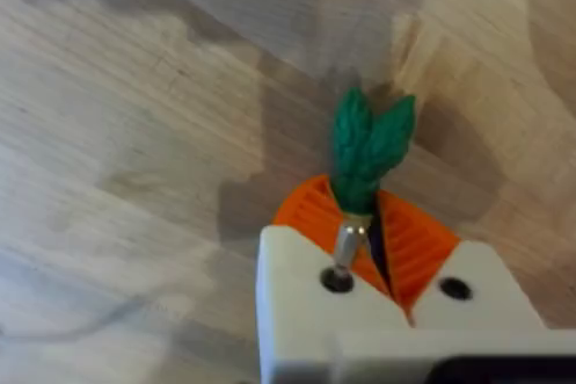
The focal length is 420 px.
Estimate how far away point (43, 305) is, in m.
0.21
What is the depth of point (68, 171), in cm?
18.8
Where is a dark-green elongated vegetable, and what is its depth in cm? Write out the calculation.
Pixel: (372, 136)
Edges: (332, 147), (402, 158)
Apparent size = sqrt((402 - 332)^2 + (158 - 147)^2) = 71 px
Real size ≈ 3.1 cm
Depth = focal length * real size / apparent size = 420 * 3.1 / 71 = 18.3 cm
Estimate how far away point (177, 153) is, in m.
0.19
